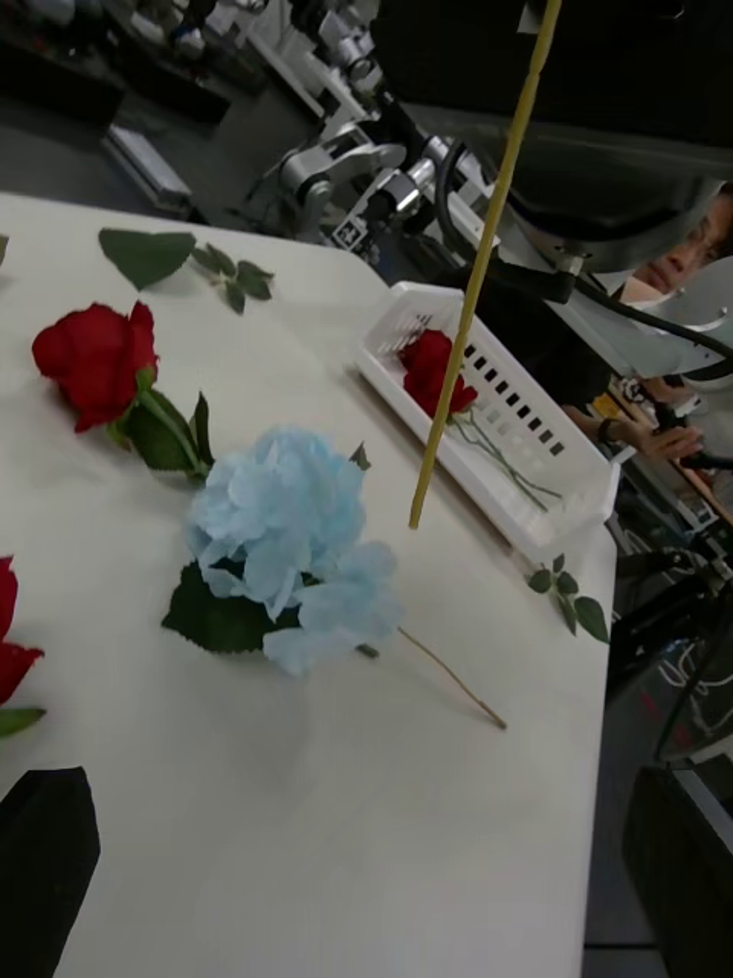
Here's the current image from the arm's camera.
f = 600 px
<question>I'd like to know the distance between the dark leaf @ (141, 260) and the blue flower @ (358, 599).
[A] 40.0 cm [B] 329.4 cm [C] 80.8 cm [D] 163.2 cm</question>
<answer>A</answer>
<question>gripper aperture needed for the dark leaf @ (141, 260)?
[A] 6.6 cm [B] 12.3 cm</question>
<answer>A</answer>
